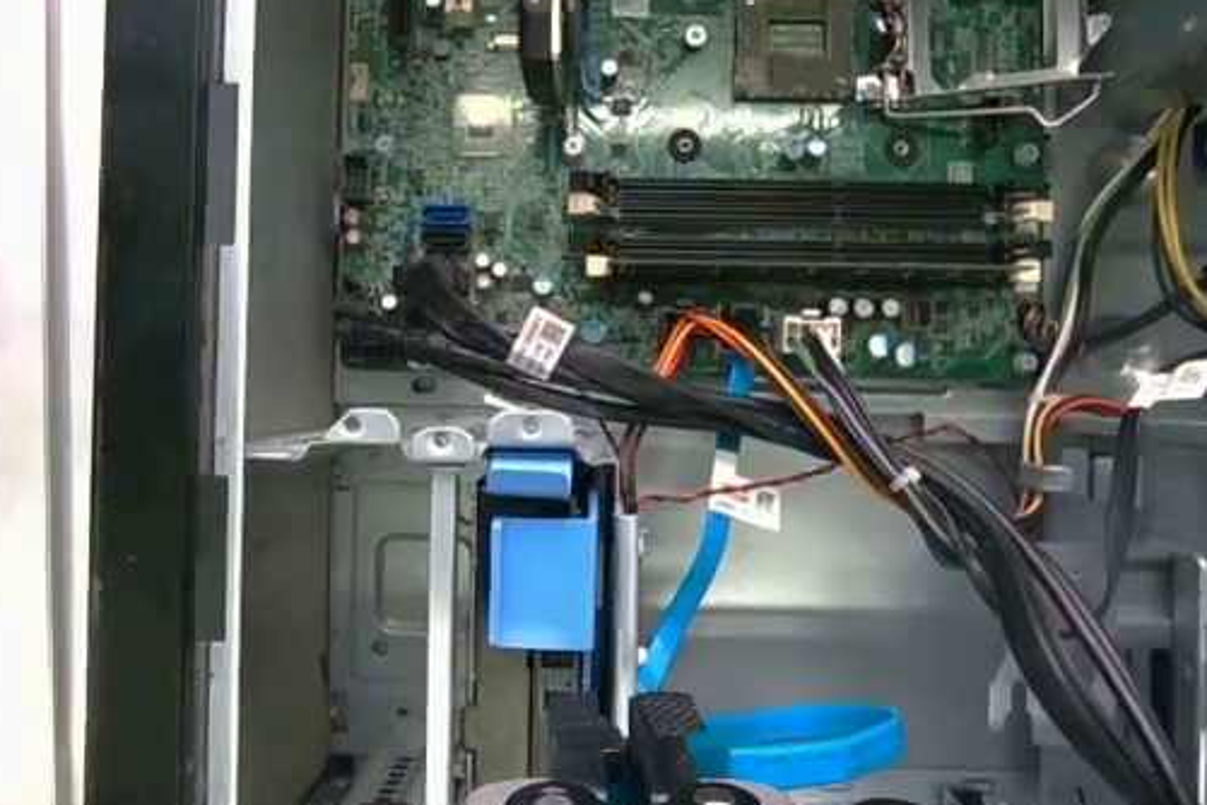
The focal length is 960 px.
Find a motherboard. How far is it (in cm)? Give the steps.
Location: (634, 83)
Opposite edges: (348, 64), (1015, 84)
Size in the image = sqrt((1015 - 348)^2 + (84 - 64)^2) = 667 px
True size ≈ 22.8 cm
Distance from the camera = focal length * true size / size in the image = 960 * 22.8 / 667 = 32.8 cm
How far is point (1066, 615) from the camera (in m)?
0.25
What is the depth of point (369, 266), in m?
0.34
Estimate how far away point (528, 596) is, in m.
0.19
